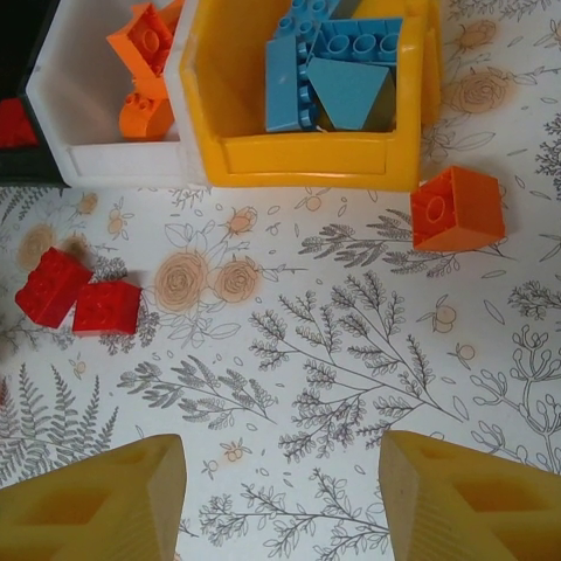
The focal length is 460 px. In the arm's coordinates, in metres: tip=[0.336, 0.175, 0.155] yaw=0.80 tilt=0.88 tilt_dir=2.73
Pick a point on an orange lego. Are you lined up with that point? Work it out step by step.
Orange lego: at (457, 208)
Spot straight below the gripper: (400, 452)
Offset right in the picture ≈ 0.042 m
Offset up in the picture ≈ 0.101 m
Picture right, in the arm's axes = (cos(yaw), sin(yaw)) = (cos(0.80), sin(0.80)) = (0.697, 0.717)
Picture up, in the arm's axes = (-sin(yaw), cos(yaw)) = (-0.717, 0.697)
Move = offset right × picture right + offset up × picture up = 0.042 × (0.697, 0.717) + 0.101 × (-0.717, 0.697) = (-0.043, 0.101) m
Goal = tip + move = (0.336, 0.175) + (-0.043, 0.101) = (0.293, 0.276) m
Distance to move = √((-0.043)² + 0.101²) = 0.110 m
Lined up (within 0.02 m)? 0.110 ≥ 0.02, so no
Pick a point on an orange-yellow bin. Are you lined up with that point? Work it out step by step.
Orange-yellow bin: at (303, 164)
Spot straight below the gripper: (400, 452)
Offset right in the picture ≈ -0.026 m
Offset up in the picture ≈ 0.140 m
Picture right, in the arm's axes = (cos(yaw), sin(yaw)) = (cos(0.80), sin(0.80)) = (0.697, 0.717)
Picture up, in the arm's axes = (-sin(yaw), cos(yaw)) = (-0.717, 0.697)
Move = offset right × picture right + offset up × picture up = -0.026 × (0.697, 0.717) + 0.140 × (-0.717, 0.697) = (-0.119, 0.079) m
Goal = tip + move = (0.336, 0.175) + (-0.119, 0.079) = (0.217, 0.254) m
Distance to move = √((-0.119)² + 0.079²) = 0.143 m
Lined up (within 0.02 m)? 0.143 ≥ 0.02, so no
